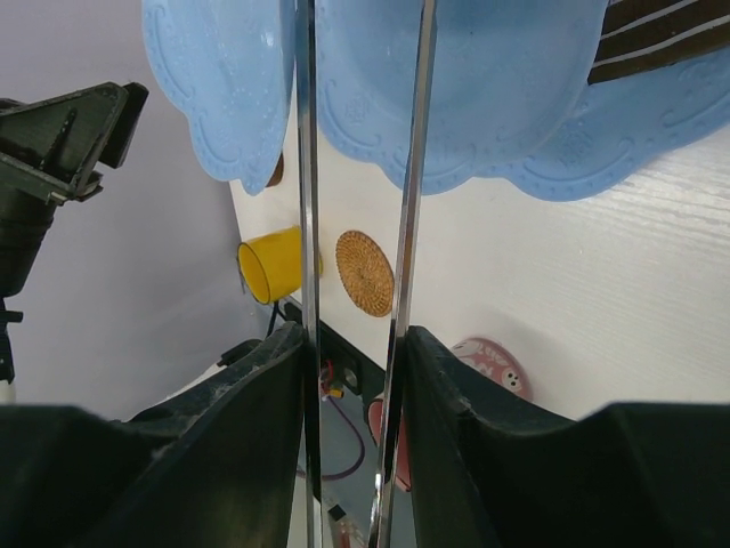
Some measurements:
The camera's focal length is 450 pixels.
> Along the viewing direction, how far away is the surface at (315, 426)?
0.127 m.
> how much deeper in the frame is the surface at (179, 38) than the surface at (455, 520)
0.120 m.
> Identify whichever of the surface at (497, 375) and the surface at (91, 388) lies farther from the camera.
The surface at (91, 388).
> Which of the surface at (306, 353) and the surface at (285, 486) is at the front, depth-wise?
The surface at (285, 486).
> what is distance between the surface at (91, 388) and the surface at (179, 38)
0.790 m.
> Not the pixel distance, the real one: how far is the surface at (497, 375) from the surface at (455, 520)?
0.323 m.
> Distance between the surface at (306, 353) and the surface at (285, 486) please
0.035 m.
